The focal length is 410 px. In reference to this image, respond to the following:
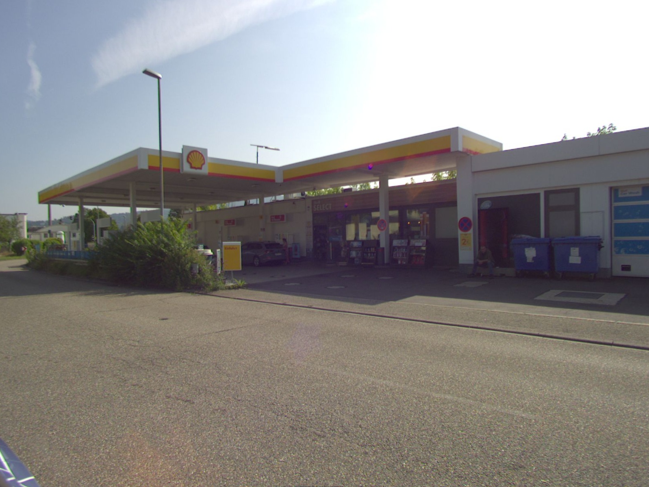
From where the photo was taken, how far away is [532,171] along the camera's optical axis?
14188mm

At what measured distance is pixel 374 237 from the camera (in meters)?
21.8

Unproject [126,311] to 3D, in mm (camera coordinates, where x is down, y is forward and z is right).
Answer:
(1630, 9823, -4844)

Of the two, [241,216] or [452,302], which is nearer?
[452,302]

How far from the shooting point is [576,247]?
1233 centimetres

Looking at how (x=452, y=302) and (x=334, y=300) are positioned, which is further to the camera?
(x=334, y=300)

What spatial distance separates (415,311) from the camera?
29.9ft

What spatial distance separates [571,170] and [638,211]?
7.21 ft

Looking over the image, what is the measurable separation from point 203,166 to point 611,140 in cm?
1529

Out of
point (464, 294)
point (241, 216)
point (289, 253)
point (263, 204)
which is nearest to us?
point (464, 294)

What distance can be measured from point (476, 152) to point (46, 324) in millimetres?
14783

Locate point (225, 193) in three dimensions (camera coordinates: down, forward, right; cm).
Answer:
(-302, 2513, -619)

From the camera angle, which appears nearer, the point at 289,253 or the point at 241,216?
the point at 289,253

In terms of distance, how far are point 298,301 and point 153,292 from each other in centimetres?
644

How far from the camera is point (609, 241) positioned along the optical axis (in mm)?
12812

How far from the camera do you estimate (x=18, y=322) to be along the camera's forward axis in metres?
8.57

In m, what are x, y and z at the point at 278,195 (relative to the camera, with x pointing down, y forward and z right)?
(-3.16, 27.47, -3.13)

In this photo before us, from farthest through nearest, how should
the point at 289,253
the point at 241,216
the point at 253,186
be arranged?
the point at 241,216 → the point at 289,253 → the point at 253,186

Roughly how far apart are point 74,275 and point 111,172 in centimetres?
614

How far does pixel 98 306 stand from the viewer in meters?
11.1

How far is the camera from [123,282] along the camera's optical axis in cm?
1658

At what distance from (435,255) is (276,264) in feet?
30.1

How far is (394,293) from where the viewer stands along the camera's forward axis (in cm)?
1230
